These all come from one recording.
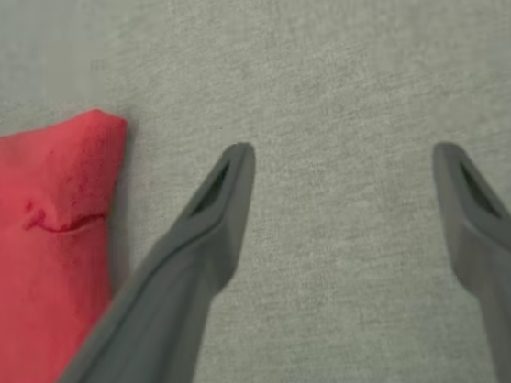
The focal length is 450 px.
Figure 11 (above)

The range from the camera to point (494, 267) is 7.3 centimetres.
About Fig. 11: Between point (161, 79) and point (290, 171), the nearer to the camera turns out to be point (290, 171).
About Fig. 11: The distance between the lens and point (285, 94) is 20.2 centimetres.
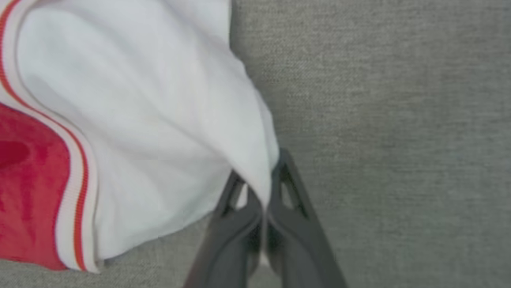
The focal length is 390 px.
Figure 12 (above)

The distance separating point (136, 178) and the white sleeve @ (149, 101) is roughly 3.9 centimetres.
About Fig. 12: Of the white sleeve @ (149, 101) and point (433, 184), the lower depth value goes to the white sleeve @ (149, 101).
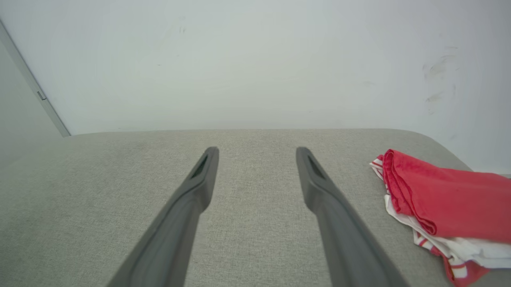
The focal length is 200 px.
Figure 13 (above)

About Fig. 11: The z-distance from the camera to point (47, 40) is 32.1 centimetres.
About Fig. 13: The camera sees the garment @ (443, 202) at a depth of 24.2 centimetres.
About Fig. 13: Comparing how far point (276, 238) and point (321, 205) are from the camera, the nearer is point (321, 205).
